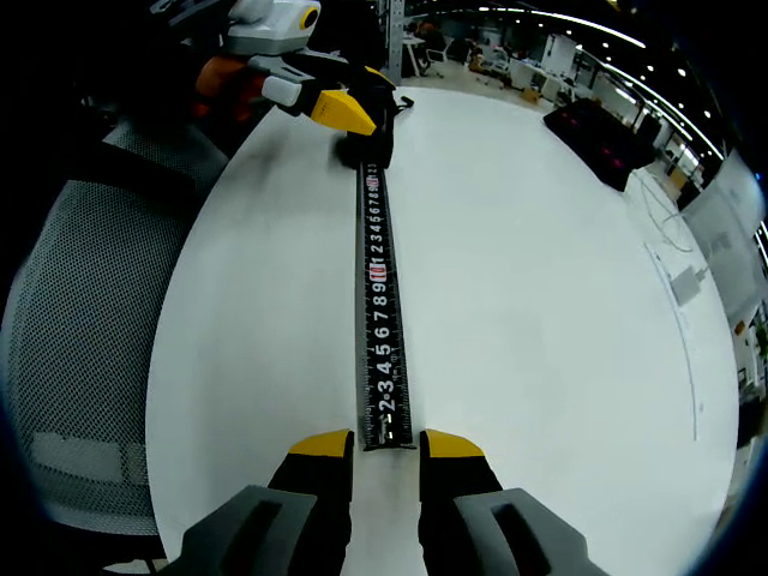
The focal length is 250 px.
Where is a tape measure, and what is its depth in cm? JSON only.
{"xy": [382, 375], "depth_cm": 13.0}
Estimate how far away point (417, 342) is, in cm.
14.8
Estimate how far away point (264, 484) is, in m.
0.107
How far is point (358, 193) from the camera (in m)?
0.203
